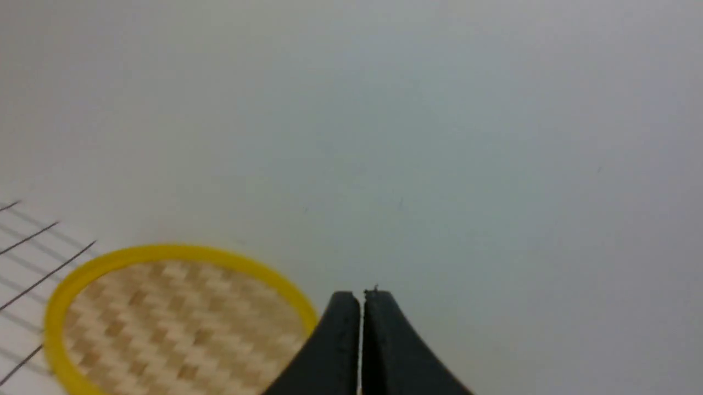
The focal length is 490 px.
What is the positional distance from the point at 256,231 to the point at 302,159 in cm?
11.0

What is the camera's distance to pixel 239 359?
19.76 inches

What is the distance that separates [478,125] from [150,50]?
37.0cm

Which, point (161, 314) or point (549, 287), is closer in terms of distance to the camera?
point (161, 314)

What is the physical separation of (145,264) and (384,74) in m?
0.343

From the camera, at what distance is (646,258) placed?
0.639 metres

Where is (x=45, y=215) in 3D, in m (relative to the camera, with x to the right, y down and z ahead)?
(-0.371, 0.014, 0.601)

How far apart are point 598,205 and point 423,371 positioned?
1.988 ft

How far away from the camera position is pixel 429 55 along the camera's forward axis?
54.4 centimetres

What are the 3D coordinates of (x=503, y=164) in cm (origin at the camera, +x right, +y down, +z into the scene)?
(17.8, -4.6, 59.0)

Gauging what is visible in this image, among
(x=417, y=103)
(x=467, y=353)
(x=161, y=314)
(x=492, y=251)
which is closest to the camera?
(x=161, y=314)

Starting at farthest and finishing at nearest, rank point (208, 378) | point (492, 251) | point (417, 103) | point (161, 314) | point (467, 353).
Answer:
point (467, 353) → point (492, 251) → point (417, 103) → point (161, 314) → point (208, 378)

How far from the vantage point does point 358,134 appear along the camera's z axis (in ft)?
1.883

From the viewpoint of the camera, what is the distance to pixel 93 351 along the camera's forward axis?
1.444ft

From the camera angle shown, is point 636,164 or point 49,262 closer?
point 49,262

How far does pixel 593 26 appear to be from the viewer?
21.14 inches

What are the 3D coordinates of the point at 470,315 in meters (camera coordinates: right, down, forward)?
(0.155, 0.148, 0.659)

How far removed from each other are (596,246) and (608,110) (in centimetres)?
17.2

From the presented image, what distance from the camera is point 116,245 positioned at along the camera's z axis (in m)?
0.615

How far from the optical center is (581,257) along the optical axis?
635mm

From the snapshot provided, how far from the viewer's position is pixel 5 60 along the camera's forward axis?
534 millimetres

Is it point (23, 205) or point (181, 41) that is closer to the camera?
point (181, 41)

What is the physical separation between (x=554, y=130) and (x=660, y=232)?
0.201 metres
